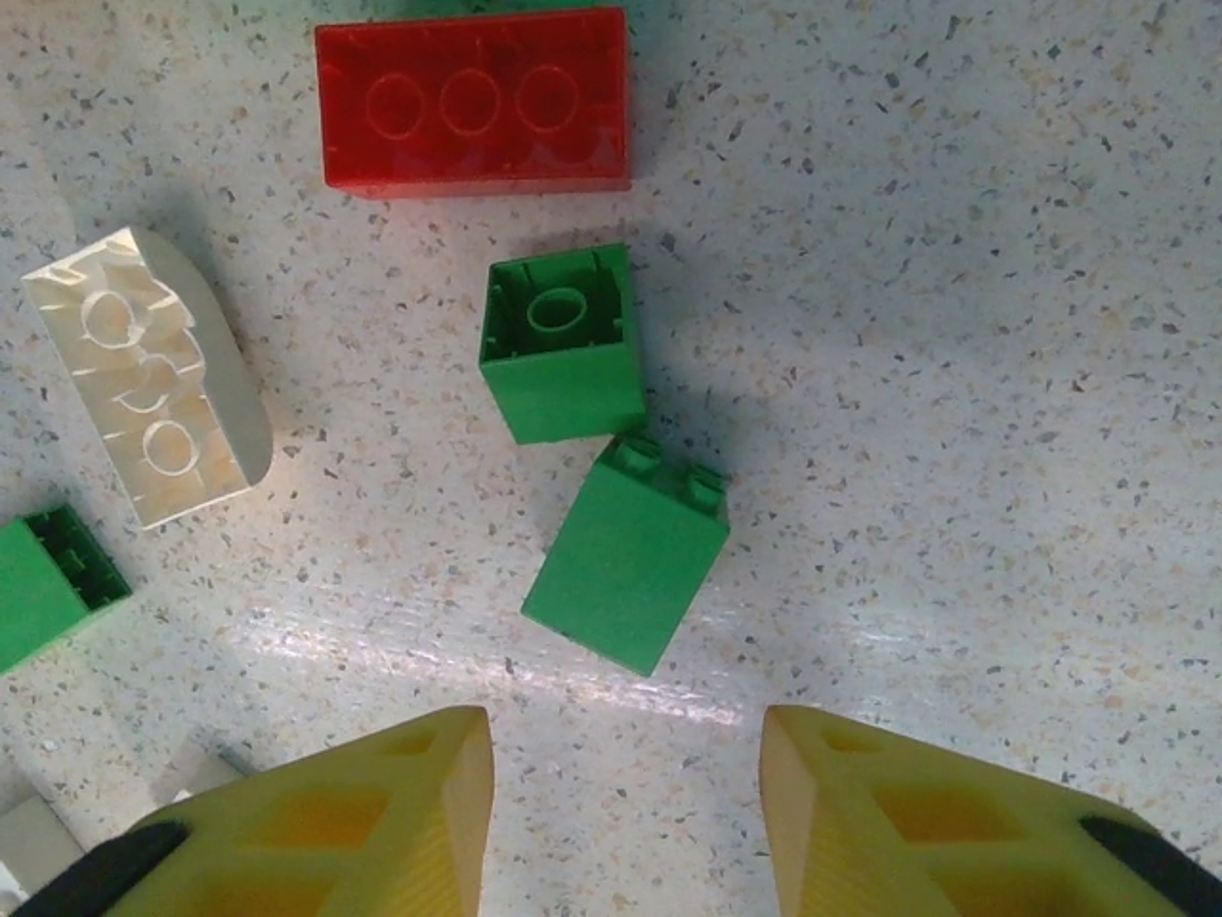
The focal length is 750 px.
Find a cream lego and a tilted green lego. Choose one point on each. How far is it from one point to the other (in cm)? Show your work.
Cream lego: at (149, 379), depth ≈ 17.3 cm
Tilted green lego: at (627, 558), depth ≈ 15.7 cm
Difference in the image plane ≈ 11.8 cm
Depth difference = 17.3 - 15.7 = 1.6 cm
Total distance = √(difference in the image plane² + depth difference²) = √(11.8² + 1.6²) = 11.9 cm
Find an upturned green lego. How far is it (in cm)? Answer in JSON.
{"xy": [560, 341], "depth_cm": 15.8}
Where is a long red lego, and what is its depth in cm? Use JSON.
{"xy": [472, 100], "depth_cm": 15.2}
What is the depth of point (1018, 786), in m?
0.068
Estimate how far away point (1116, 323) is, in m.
0.166
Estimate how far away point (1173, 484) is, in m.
0.171
